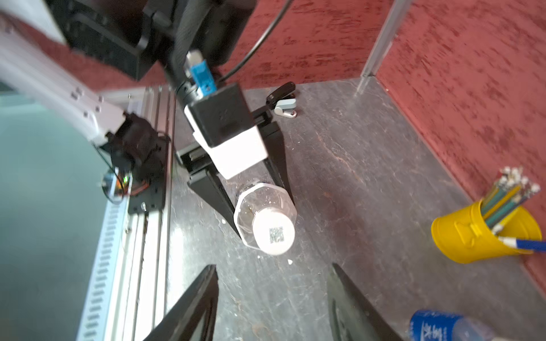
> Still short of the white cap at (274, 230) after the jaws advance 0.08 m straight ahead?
No.
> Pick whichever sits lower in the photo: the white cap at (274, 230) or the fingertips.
The fingertips.
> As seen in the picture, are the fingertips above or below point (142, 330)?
Above.
